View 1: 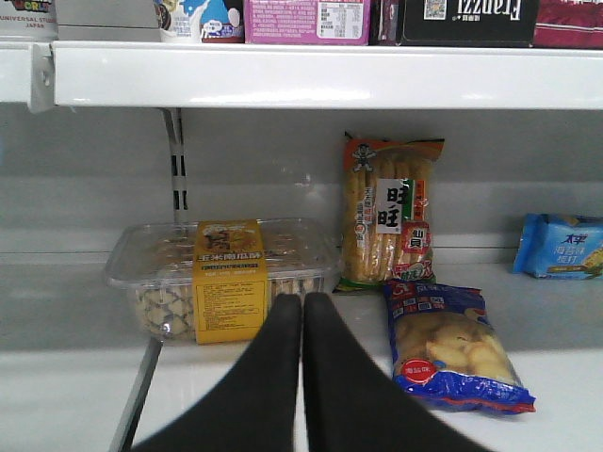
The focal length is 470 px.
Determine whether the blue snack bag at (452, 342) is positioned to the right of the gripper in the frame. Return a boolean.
True
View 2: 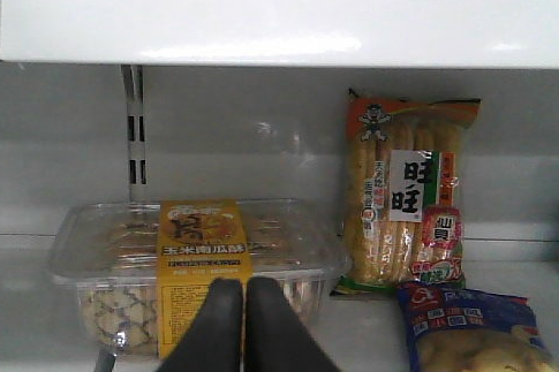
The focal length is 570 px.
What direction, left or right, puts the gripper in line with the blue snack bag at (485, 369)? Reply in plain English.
Aligning the TCP with the blue snack bag at (485, 369) requires a shift to the right.
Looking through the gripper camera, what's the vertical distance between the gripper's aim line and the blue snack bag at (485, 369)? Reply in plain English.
On the wrist cam picture, the blue snack bag at (485, 369) is away from where the fingers aim, vertically, by 20.8 cm down.
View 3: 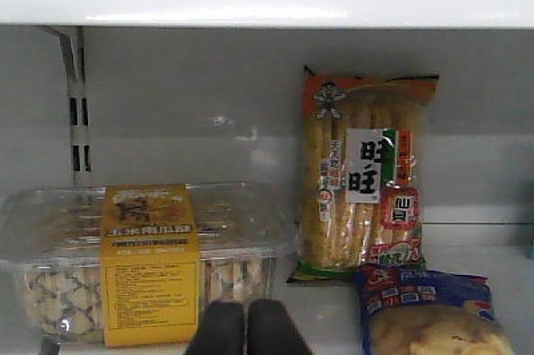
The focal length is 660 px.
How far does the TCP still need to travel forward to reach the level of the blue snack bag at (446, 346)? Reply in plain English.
The remaining forward travel before the fingers are even with the blue snack bag at (446, 346) is 29.8 cm.
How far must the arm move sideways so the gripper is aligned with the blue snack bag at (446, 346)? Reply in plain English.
The TCP must translate sideways to align with the blue snack bag at (446, 346), by 14.7 cm to the right.
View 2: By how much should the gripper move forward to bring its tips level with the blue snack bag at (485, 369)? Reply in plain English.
The forward offset of the blue snack bag at (485, 369) from the gripper's fingertips along the approach axis is 23.7 cm.
